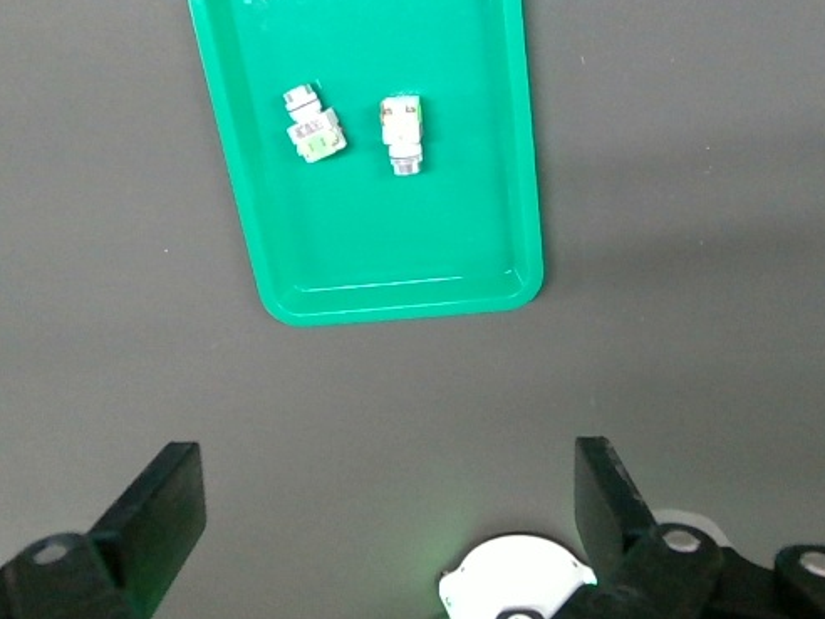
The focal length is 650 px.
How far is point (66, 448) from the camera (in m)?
0.733
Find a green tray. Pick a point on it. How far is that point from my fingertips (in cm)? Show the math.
Where the fingertips would meet: at (391, 484), depth ≈ 16.4 cm
Green tray: at (366, 14), depth ≈ 53.8 cm
Ahead = object depth - fingertip depth = 53.8 - 16.4 = 37.4 cm
Right of the fingertips ≈ -4.5 cm
Down from the fingertips ≈ -24.8 cm
Total distance = √(ahead² + right² + down²) = √(37.4² + (-4.5)² + (-24.8)²) = 45.1 cm
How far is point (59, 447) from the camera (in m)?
0.733
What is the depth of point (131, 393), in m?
0.697
